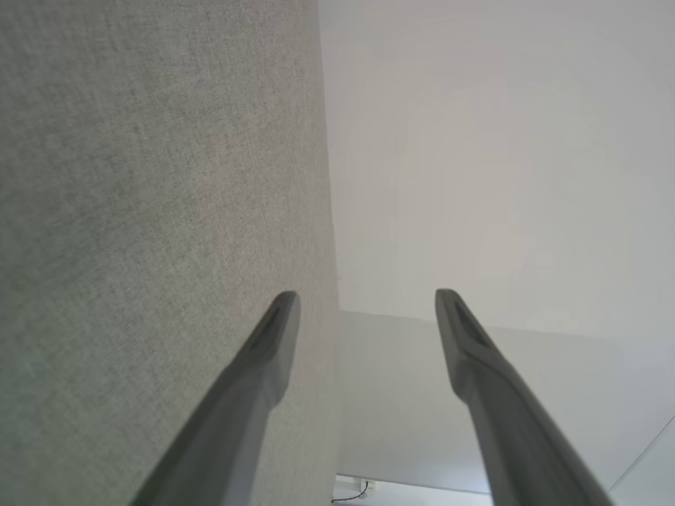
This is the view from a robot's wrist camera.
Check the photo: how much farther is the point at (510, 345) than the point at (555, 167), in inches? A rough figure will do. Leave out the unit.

13

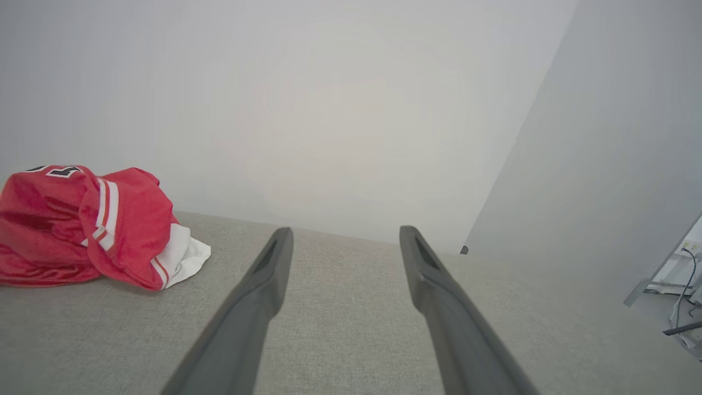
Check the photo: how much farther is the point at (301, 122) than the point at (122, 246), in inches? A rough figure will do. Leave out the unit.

13

